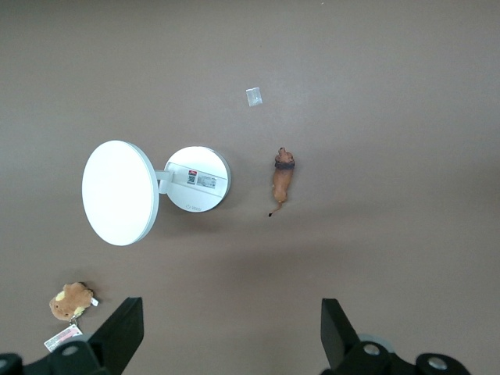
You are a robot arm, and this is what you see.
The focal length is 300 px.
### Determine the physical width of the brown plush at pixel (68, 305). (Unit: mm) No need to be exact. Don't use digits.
Fifty-six millimetres

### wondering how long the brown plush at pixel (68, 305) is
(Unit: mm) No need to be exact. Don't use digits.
Seventy-eight millimetres

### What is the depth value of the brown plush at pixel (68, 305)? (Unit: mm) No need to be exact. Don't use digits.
Five hundred seventy-nine millimetres

